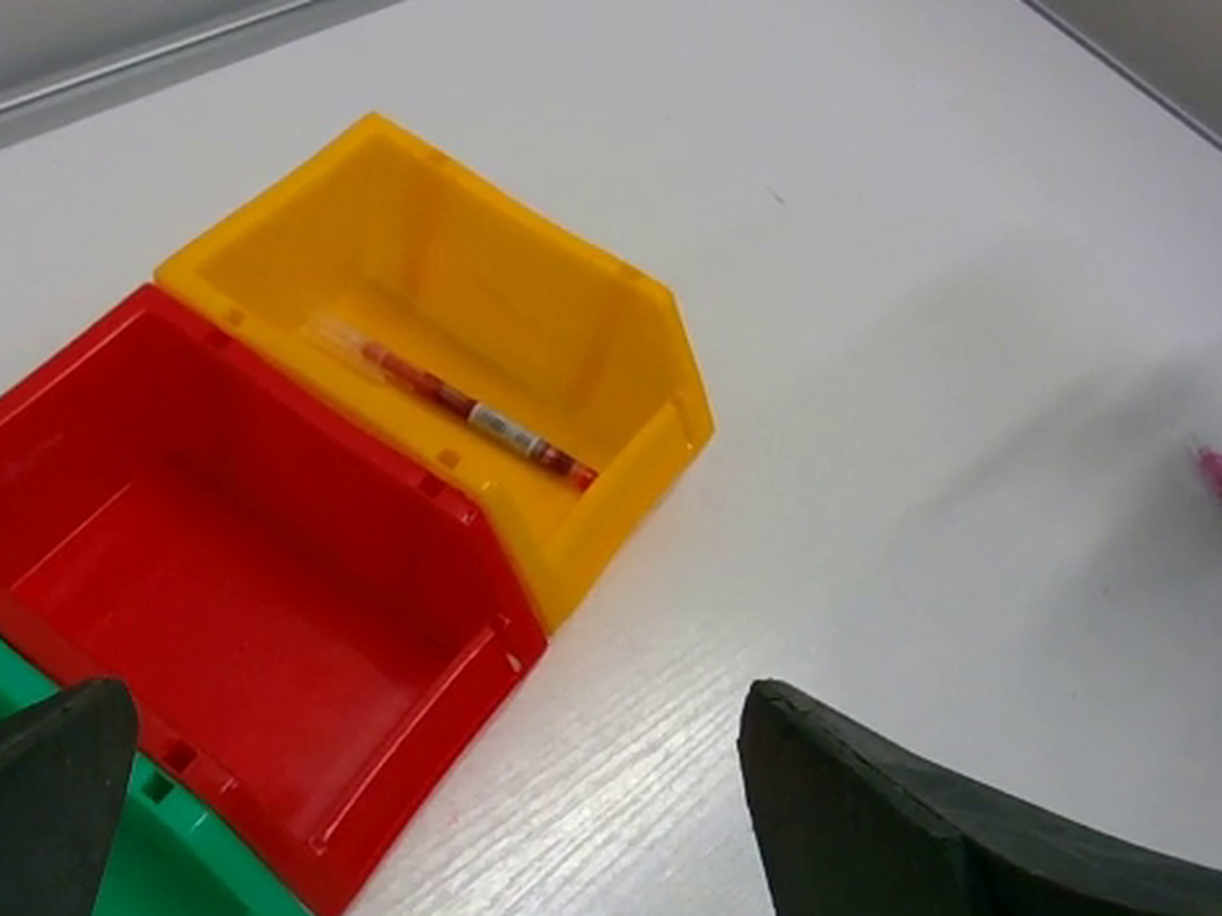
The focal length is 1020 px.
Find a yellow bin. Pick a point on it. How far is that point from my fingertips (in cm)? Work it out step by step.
Where the fingertips would meet: at (431, 701), depth ≈ 14.9 cm
Yellow bin: at (387, 250), depth ≈ 41.7 cm
Forward = object depth − fingertip depth = 41.7 − 14.9 = 26.8 cm
Right of the fingertips ≈ -2.9 cm
Down from the fingertips ≈ -15.6 cm
Straight-line distance = √(forward² + right² + down²) = √(26.8² + (-2.9)² + (-15.6)²) = 31.1 cm
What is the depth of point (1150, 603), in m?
0.43
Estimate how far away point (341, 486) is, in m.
0.34
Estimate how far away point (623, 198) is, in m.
0.50
